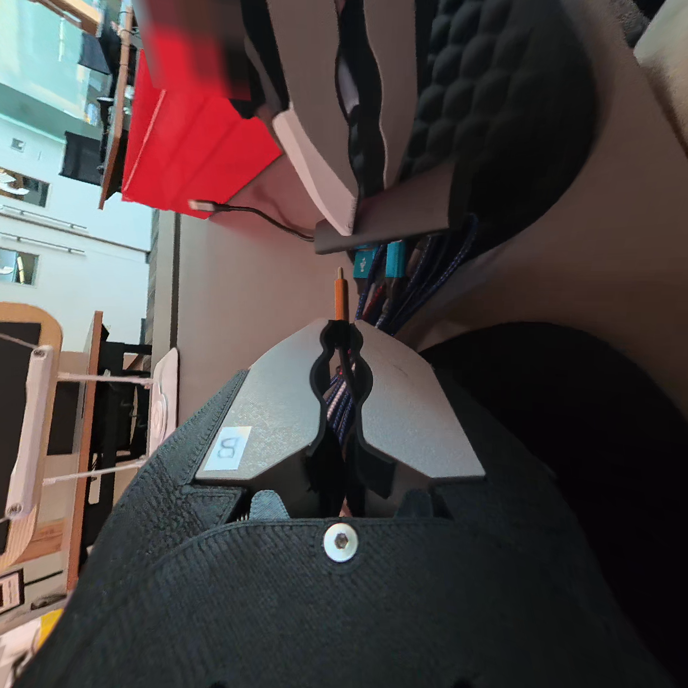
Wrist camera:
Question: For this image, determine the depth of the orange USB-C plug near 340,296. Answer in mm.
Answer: Approximately 135 mm.

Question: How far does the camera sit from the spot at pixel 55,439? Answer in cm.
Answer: It's about 183.1 cm away.

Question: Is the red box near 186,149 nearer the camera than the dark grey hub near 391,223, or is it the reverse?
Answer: Going with the dark grey hub.

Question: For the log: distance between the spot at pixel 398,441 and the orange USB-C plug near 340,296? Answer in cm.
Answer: Around 8.1 cm.

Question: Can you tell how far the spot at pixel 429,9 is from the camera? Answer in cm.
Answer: Approximately 11.8 cm.

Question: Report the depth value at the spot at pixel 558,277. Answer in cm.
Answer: 11.4 cm or so.

